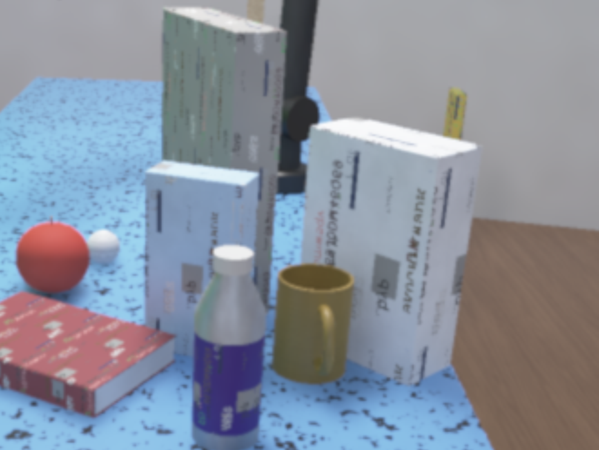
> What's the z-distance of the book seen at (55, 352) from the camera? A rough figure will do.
0.82m
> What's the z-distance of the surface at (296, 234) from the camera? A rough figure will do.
1.26m
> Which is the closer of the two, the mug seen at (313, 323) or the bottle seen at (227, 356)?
the bottle
